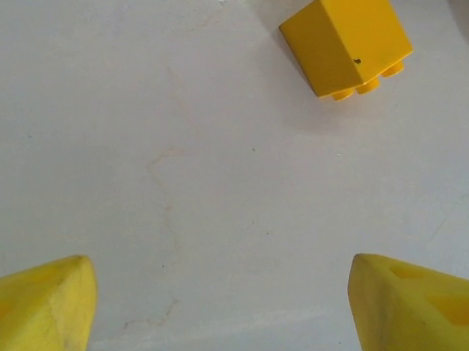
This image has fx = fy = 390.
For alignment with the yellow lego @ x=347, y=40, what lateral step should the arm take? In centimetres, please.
4.9 centimetres to the right

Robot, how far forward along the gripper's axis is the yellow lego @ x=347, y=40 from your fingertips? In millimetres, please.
81 millimetres

